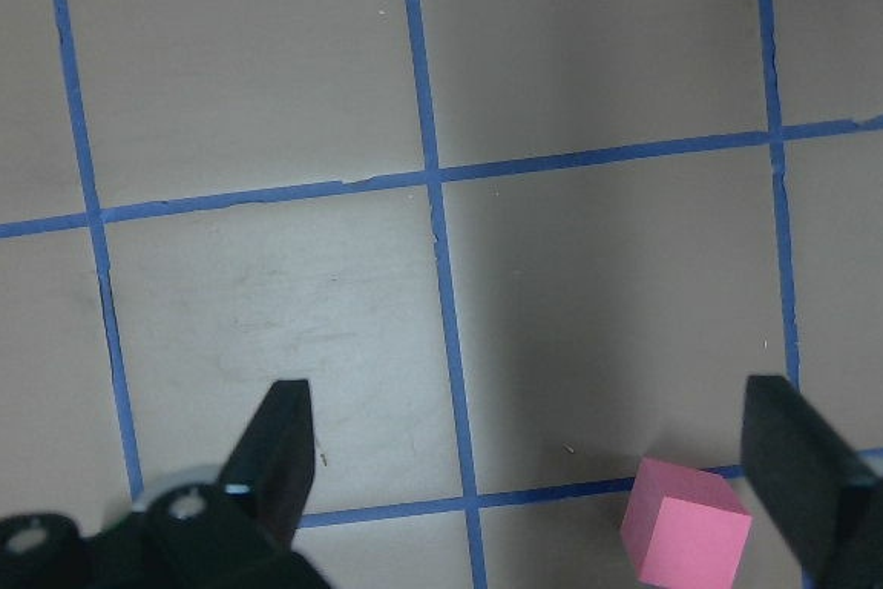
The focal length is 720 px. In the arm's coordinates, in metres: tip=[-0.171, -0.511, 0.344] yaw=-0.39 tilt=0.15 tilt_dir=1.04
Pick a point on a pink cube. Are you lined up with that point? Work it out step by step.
Pink cube: pixel (686, 523)
Going straight down, the gripper lands at: (494, 243)
Offset right in the image ≈ 0.118 m
Offset up in the image ≈ -0.174 m
Image right, in the arm's axes = (cos(yaw), sin(yaw)) = (cos(-0.39), sin(-0.39)) = (0.925, -0.380)
Image up, in the arm's axes = (-sin(yaw), cos(yaw)) = (0.380, 0.925)
Move = offset right * image right + offset up * image up = 0.118 * (0.925, -0.380) + (-0.174) * (0.380, 0.925) = (0.043, -0.206) m
Goal = tip + move = (-0.171, -0.511) + (0.043, -0.206) = (-0.128, -0.717) m
Distance to move = sqrt(0.043^2 + (-0.206)^2) = 0.210 m
Lined up (within 0.02 m)? 0.210 >= 0.02, so no
